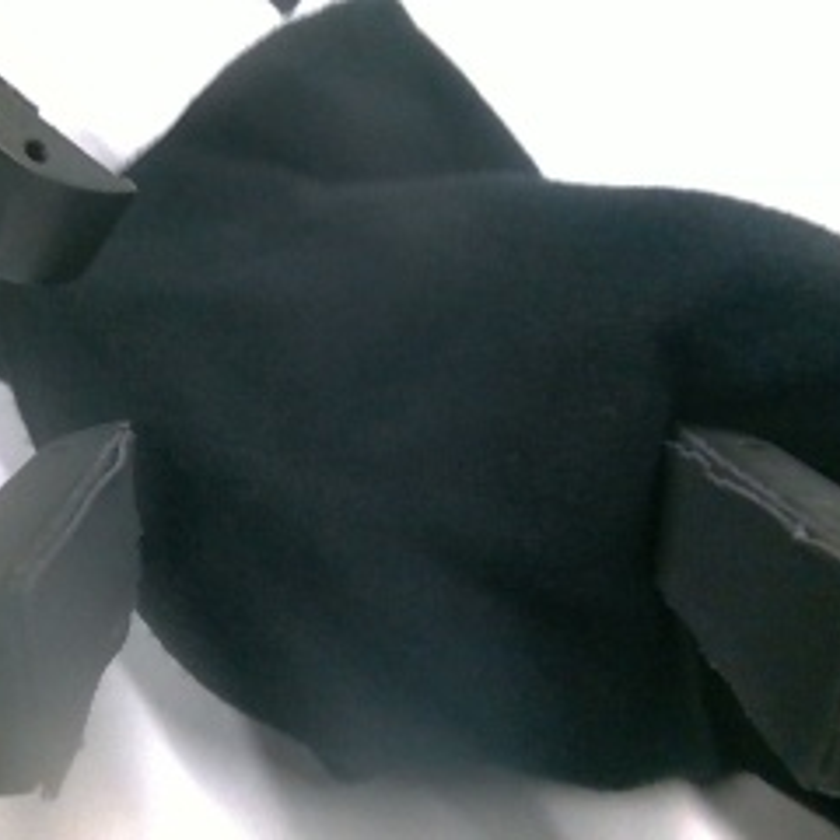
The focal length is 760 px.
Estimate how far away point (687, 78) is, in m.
0.246
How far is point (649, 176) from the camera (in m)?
0.210
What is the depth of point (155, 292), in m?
0.120
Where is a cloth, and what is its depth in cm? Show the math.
Location: (432, 435)
Edges: (367, 772), (645, 191)
Apparent size = √((645 − 367)² + (772 − 191)²) = 644 px
Physical size ≈ 7.7 cm
Depth = focal length × physical size / apparent size = 760 × 7.7 / 644 = 9.1 cm
